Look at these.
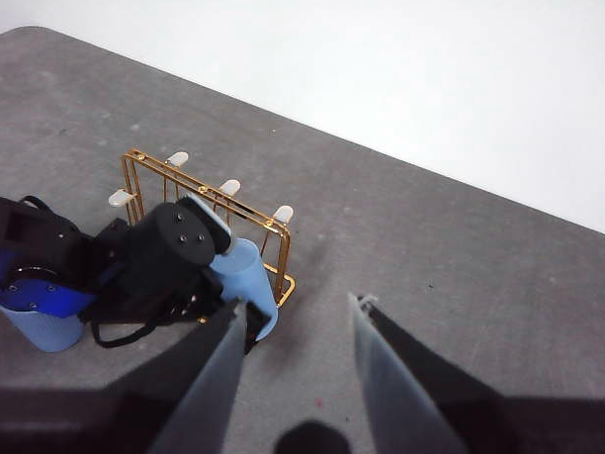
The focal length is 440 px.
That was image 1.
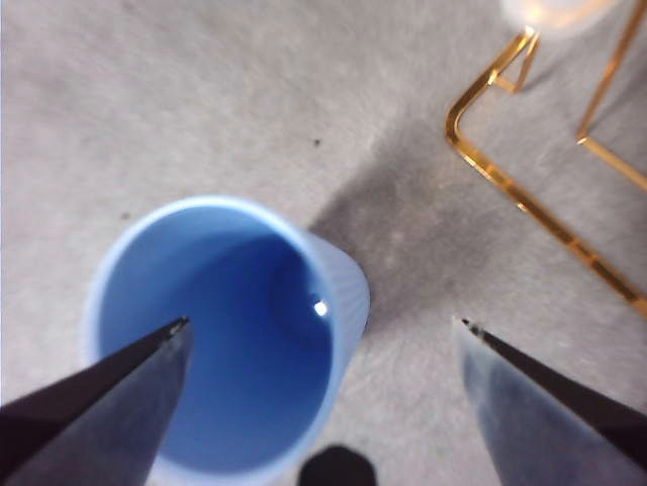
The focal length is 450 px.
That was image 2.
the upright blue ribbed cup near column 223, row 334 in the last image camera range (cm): 19.6
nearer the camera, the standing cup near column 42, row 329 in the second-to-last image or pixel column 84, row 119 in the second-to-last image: standing cup near column 42, row 329 in the second-to-last image
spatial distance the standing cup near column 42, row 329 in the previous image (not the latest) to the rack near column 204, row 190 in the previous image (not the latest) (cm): 22.5
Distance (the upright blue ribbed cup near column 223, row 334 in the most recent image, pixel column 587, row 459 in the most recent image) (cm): 14.8
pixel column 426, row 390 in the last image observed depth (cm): 21.8
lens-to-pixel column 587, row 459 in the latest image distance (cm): 8.0
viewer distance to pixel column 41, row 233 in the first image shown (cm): 30.4
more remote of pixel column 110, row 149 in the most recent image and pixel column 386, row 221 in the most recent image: pixel column 110, row 149 in the most recent image
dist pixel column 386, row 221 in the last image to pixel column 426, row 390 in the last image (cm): 8.3
